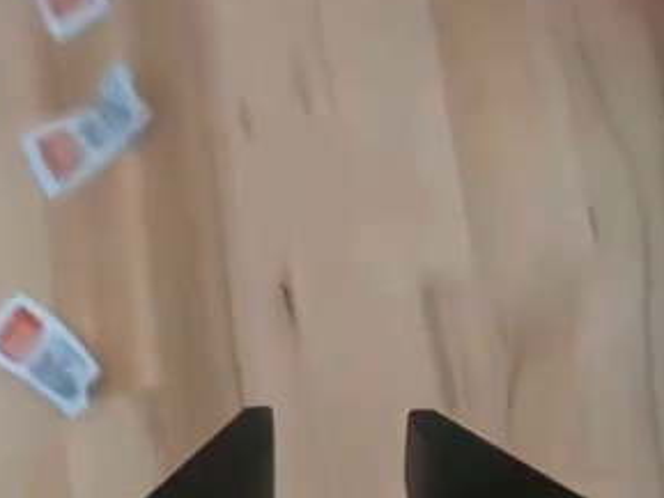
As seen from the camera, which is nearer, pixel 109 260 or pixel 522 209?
pixel 522 209

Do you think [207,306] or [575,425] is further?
[207,306]

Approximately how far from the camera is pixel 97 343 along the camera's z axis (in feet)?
1.006

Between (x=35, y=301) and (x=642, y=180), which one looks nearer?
(x=642, y=180)

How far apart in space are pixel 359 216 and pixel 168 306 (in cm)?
8.7

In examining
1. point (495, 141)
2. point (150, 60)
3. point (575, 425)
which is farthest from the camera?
point (150, 60)

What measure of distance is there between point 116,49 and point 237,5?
0.057 metres

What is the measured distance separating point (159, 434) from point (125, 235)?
0.086 metres

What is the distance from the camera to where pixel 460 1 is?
0.308m

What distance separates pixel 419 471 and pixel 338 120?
0.227 meters

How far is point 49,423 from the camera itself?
304 millimetres

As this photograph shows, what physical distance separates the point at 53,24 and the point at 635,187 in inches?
10.02

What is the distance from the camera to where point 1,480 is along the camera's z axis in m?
0.303

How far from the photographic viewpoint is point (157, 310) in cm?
30.5

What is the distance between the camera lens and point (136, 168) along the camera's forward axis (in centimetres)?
31.8

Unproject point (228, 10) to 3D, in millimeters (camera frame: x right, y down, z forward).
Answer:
(-45, -101, 323)

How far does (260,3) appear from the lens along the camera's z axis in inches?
12.66

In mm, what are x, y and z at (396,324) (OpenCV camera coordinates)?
(24, 30, 290)

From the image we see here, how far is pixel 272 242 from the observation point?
0.303 m

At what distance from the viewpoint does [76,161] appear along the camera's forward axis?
321 mm

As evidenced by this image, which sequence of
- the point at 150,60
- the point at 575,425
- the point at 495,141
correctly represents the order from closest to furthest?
the point at 575,425
the point at 495,141
the point at 150,60

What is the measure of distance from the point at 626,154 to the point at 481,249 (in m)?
0.062

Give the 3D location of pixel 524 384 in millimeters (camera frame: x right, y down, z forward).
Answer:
(71, 51, 279)
